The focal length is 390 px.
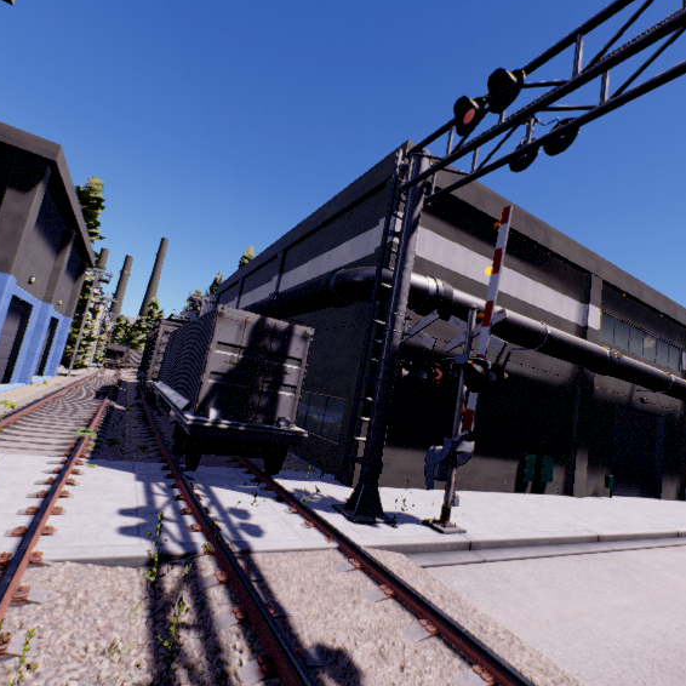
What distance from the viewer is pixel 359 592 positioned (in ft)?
17.7

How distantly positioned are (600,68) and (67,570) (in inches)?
379

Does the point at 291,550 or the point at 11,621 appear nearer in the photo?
the point at 11,621

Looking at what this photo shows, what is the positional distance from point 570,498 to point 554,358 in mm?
5782

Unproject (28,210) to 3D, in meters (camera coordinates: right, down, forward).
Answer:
(-12.88, -5.48, 16.31)

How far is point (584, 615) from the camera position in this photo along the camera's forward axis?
20.4 feet

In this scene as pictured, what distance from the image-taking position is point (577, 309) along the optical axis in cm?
1718

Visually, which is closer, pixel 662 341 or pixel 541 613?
pixel 541 613

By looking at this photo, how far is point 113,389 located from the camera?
27904mm

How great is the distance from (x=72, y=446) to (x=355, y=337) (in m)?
8.36

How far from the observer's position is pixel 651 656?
17.4 ft

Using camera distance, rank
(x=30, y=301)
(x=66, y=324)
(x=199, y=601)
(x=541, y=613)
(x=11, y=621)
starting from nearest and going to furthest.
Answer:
(x=11, y=621) < (x=199, y=601) < (x=541, y=613) < (x=30, y=301) < (x=66, y=324)

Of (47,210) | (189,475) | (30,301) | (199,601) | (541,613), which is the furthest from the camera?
(30,301)

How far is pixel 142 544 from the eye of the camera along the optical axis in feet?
18.1

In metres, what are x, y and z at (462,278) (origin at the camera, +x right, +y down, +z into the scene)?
(4.32, -2.35, 13.75)

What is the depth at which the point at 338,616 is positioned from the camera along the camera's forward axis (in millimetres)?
4738

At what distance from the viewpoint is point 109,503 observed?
691 centimetres

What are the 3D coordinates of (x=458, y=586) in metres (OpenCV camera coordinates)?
(1.97, 4.09, 6.54)

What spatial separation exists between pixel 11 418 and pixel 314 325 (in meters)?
10.2

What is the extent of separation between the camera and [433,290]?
1107cm

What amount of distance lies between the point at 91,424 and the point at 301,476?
6938 millimetres

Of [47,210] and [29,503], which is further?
[47,210]

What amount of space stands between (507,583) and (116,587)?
624 centimetres
